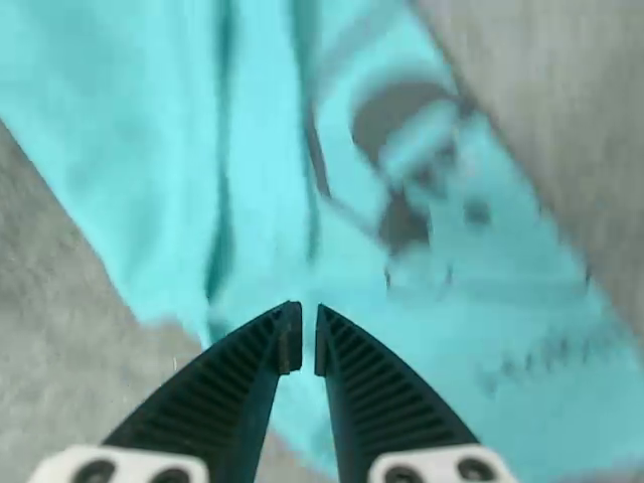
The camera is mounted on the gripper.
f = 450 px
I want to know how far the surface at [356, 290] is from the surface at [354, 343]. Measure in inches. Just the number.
3.1
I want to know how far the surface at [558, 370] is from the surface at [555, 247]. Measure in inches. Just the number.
2.5
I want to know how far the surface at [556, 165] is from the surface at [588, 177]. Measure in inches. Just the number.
0.5
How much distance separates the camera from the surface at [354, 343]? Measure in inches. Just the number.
4.5
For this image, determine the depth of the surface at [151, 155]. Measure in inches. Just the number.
6.6
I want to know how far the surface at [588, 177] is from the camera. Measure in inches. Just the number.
6.8
